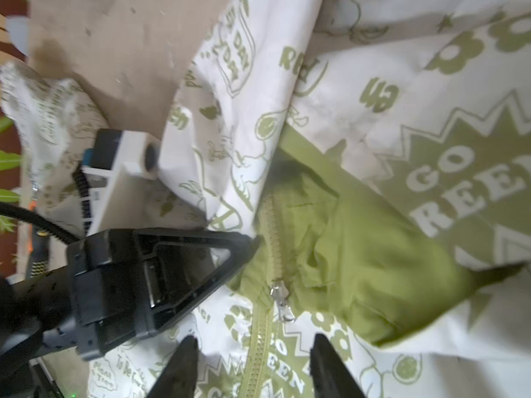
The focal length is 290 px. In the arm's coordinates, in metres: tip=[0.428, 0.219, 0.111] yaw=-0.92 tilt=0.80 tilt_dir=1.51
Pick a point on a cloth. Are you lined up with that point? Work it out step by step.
Cloth: pixel (453, 61)
Going straight down, the gripper lands at: (334, 295)
Error right in the image: about 0.052 m
Error up in the image: about 0.093 m
Image right, in the arm's axes = (cos(yaw), sin(yaw)) = (cos(-0.92), sin(-0.92)) = (0.606, -0.796)
Image up, in the arm's axes = (-sin(yaw), cos(yaw)) = (0.796, 0.606)
Move = error right * image right + error up * image up = 0.052 * (0.606, -0.796) + 0.093 * (0.796, 0.606) = (0.106, 0.015) m
New position = tip + move = (0.428, 0.219) + (0.106, 0.015) = (0.534, 0.234) m
Distance to move = sqrt(0.106^2 + 0.015^2) = 0.107 m
Lined up (within 0.02 m)? 0.107 >= 0.02, so no
